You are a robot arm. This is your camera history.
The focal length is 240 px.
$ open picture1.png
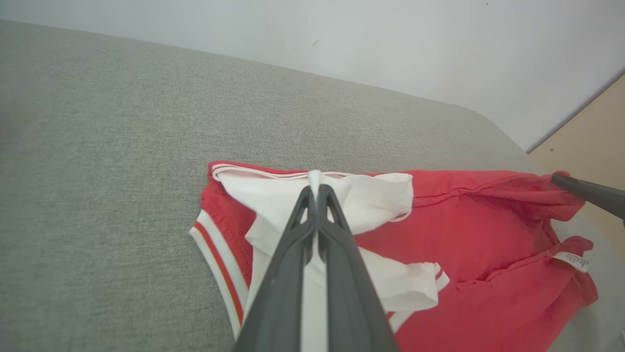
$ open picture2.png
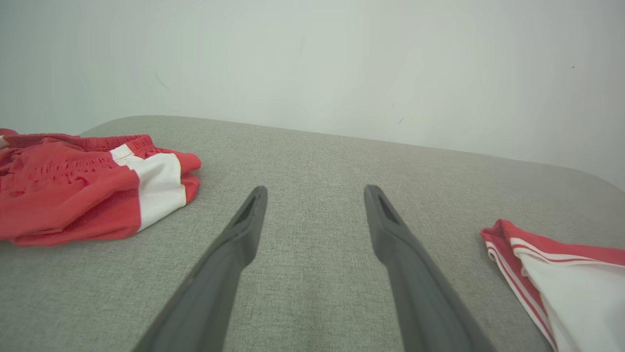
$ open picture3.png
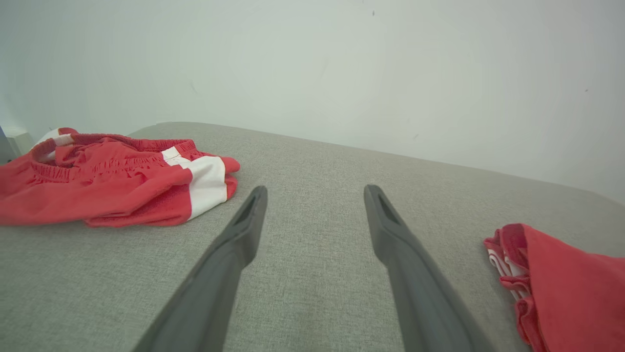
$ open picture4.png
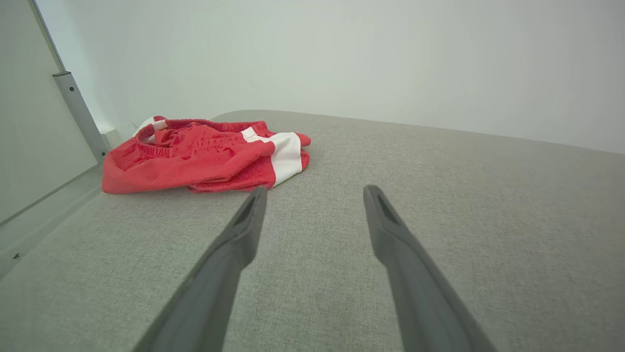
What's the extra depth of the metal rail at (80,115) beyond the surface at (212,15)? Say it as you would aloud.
fifteen centimetres
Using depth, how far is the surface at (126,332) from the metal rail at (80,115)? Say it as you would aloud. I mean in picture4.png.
eighty-nine centimetres
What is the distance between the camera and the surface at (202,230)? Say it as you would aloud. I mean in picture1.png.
fifteen centimetres
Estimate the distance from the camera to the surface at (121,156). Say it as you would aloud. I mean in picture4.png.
thirty-two centimetres
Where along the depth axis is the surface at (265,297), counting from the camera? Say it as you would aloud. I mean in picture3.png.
eighteen centimetres
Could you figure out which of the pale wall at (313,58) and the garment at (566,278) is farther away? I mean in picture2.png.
the pale wall
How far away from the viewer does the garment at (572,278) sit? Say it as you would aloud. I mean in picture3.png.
nineteen centimetres
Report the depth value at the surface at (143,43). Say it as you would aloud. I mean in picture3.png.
fifty-four centimetres
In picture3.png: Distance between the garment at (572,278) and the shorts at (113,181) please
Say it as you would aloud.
forty-three centimetres
